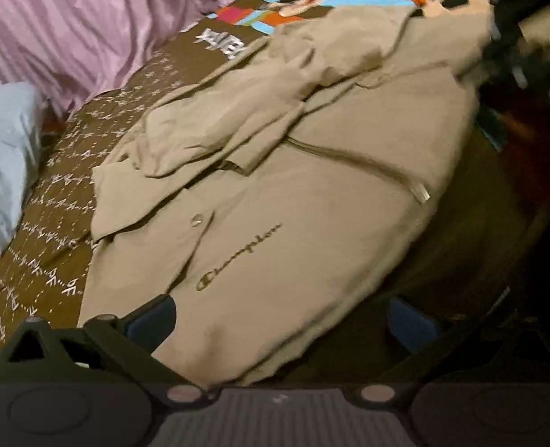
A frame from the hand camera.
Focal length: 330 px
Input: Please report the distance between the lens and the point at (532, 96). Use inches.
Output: I'd estimate 5.3in.
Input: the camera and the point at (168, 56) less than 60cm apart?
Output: no
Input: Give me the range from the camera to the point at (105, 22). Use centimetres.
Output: Roughly 90.7cm from the viewpoint.
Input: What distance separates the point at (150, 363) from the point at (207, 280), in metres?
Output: Around 0.153m.
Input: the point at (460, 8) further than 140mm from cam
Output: yes
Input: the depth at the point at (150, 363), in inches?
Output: Maybe 2.8in.
